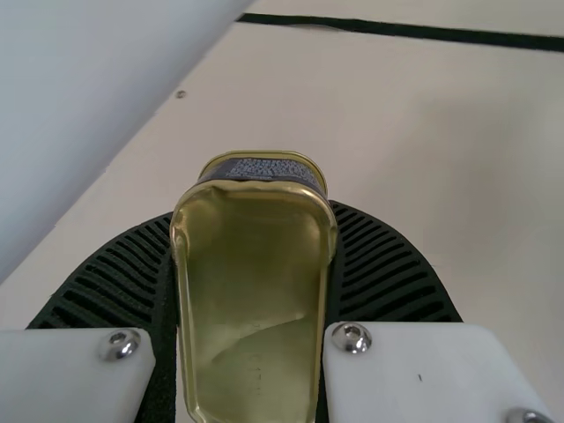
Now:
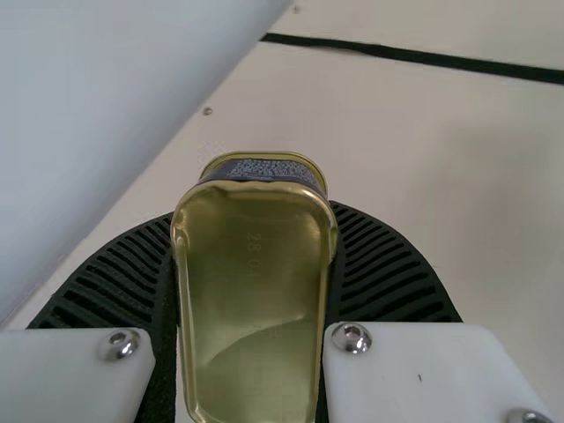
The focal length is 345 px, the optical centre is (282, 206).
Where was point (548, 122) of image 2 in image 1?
[532, 90]
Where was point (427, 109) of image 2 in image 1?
[406, 82]
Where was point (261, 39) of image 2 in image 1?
[237, 19]
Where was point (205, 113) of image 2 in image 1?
[178, 96]
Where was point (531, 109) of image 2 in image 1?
[515, 78]
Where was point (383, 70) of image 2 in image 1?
[362, 45]
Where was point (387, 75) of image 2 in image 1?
[365, 50]
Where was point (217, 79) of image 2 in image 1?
[194, 63]
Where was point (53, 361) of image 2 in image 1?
on the gripper
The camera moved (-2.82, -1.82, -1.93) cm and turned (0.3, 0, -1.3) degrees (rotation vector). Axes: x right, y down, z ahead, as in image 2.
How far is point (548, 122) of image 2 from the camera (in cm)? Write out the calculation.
In image 1: (532, 90)
Lens distortion: small
Without the rotation = (532, 90) rotated by (-0.3, 0, 1.3) degrees = (534, 98)
Shift in y = 98 − 122 = -24 px
Pixels from centre = 98 − 206 = -108 px
Depth = (focal length × move down − pixels from centre × move ahead) ÷ shift = (345 × (-1.82) − (-108) × (-1.93)) ÷ (-24) = (-627.9 − 208.44) ÷ (-24) = -836.34 ÷ (-24) = 34.8 cm
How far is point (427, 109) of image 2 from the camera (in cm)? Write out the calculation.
In image 1: (406, 82)
Lens distortion: small
Without the rotation = (406, 82) rotated by (-0.3, 0, 1.3) degrees = (409, 87)
Shift in y = 87 − 109 = -22 px
Pixels from centre = 87 − 206 = -119 px
Depth = (focal length × move down − pixels from centre × move ahead) ÷ shift = (345 × (-1.82) − (-119) × (-1.93)) ÷ (-22) = (-627.9 − 229.67) ÷ (-22) = -857.57 ÷ (-22) = 39.0 cm
